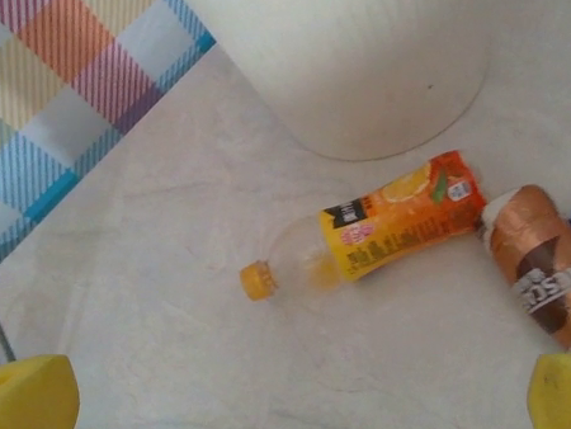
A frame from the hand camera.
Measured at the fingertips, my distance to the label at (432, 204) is 292 mm.
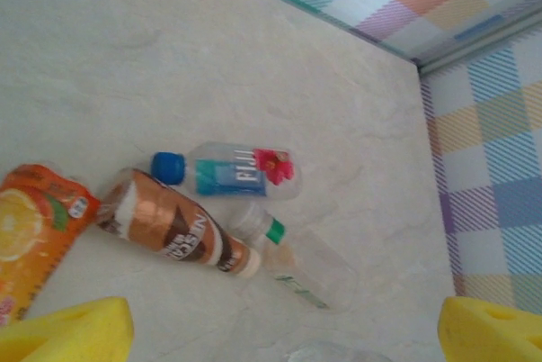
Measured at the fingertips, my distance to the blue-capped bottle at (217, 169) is 257 mm.
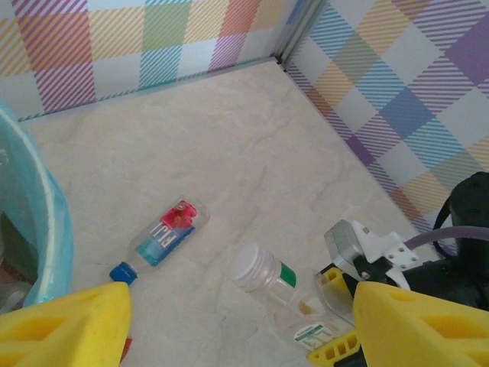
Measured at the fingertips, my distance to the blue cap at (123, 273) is 346 mm.
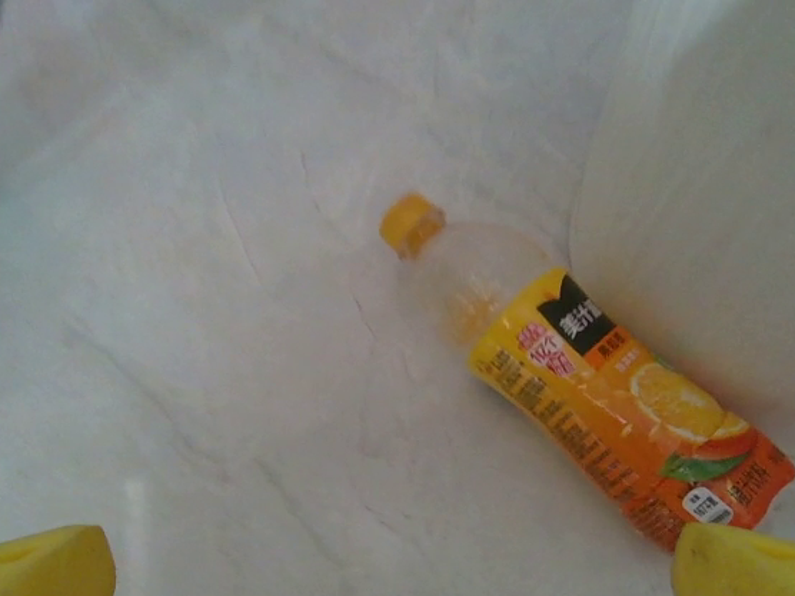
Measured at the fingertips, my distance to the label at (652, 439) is 153 mm.
